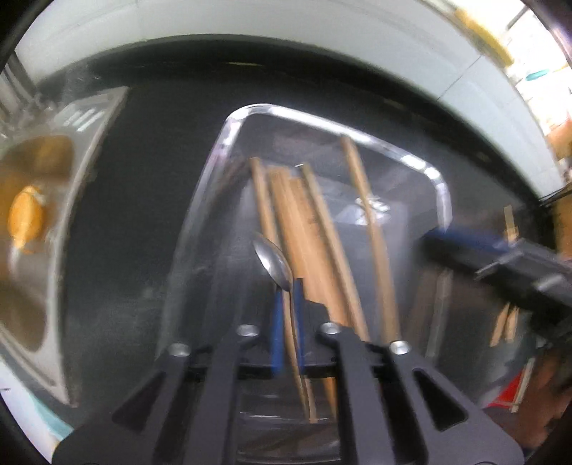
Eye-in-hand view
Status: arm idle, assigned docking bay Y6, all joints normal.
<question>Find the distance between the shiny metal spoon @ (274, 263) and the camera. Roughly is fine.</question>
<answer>Roughly 5 inches</answer>
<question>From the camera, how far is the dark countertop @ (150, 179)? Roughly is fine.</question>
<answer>Roughly 7 inches</answer>
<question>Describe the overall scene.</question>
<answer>A black gripper reaches over a clear bin holding long wooden sticks and a metal spoon. The bin sits on a dark countertop, with a metal basin to the left that has something orange in it. Another dark arm or tool comes in from the right.</answer>
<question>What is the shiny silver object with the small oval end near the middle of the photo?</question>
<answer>A metal spoon</answer>
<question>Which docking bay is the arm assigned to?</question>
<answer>Bay Y6</answer>
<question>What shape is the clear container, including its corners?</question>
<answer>Rectangular with rounded corners</answer>
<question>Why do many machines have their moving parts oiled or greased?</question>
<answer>Oil or grease reduces friction, so the parts move smoothly and wear out more slowly.</answer>
